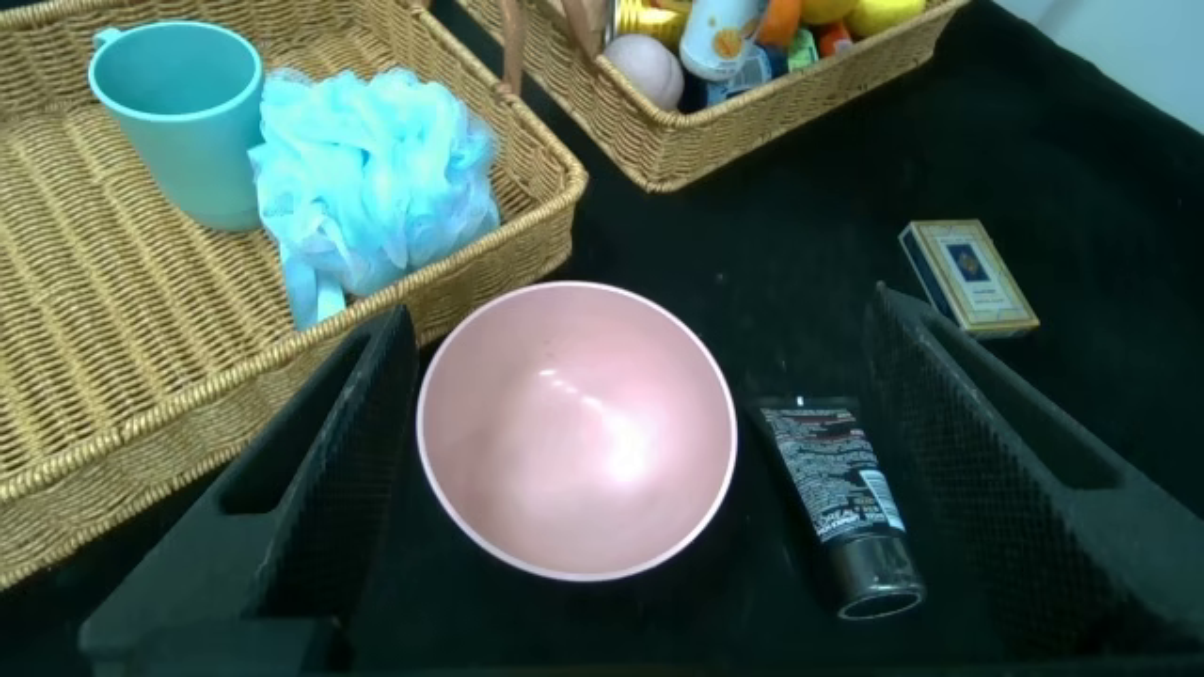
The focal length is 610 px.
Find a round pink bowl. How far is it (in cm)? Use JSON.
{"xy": [578, 414], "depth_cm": 34.6}
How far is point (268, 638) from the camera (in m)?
0.061
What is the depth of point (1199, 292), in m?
0.484
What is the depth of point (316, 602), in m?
0.079
